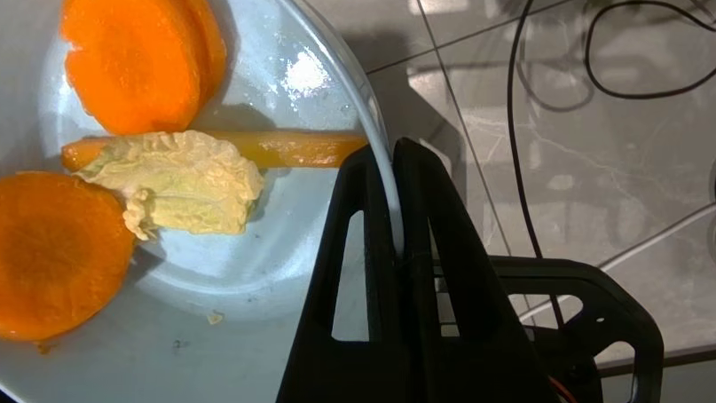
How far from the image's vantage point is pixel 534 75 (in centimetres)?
69.1

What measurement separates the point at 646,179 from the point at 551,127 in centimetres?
14.2

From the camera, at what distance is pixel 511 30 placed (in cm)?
66.9

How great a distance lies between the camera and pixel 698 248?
0.771 meters

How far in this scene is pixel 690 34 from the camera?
642 millimetres

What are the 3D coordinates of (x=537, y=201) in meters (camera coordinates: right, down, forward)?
(0.240, 0.000, 0.775)

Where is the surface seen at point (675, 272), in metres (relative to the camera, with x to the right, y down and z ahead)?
(0.434, 0.096, 0.792)

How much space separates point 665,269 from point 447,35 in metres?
0.443

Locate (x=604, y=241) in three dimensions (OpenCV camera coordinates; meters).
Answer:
(0.336, 0.055, 0.789)

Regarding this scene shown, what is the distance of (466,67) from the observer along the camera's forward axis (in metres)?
0.698

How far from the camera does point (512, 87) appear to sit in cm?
70.3

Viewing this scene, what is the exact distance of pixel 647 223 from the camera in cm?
76.4

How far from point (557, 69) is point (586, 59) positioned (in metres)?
0.033

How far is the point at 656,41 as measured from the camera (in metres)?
0.651

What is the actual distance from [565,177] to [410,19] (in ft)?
0.944

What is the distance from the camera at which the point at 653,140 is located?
2.327ft

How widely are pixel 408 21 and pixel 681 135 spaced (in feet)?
1.183
